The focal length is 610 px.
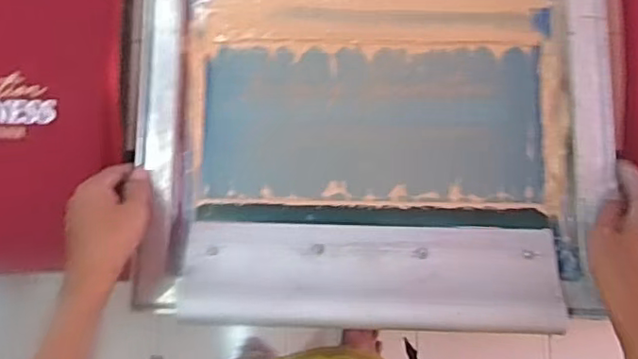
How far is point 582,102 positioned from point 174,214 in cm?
42.2

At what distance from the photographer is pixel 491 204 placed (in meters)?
0.597

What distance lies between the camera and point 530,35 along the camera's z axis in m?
0.626

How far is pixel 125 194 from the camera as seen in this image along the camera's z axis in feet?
1.860

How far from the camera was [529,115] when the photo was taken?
0.619 m

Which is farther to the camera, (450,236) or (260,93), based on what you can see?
(260,93)

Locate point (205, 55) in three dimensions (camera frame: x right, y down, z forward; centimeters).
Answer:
(-12.1, -13.2, 64.2)

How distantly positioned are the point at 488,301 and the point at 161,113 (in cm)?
36.4

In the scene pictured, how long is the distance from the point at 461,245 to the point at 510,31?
0.757 ft

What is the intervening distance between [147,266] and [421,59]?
1.146ft

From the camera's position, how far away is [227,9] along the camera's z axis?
651 mm

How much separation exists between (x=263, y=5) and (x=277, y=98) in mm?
106

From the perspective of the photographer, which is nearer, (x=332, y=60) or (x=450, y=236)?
(x=450, y=236)

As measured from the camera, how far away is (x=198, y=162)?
62.7 centimetres

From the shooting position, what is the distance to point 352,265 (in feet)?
1.848

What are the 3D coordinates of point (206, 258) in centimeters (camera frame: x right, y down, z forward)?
(-10.7, 7.5, 57.2)

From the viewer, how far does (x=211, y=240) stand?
0.583 meters

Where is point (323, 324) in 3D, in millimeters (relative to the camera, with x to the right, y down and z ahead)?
(4, 132, 553)

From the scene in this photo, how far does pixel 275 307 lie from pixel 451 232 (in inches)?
7.15

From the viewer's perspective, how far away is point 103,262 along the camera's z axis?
52.3 cm
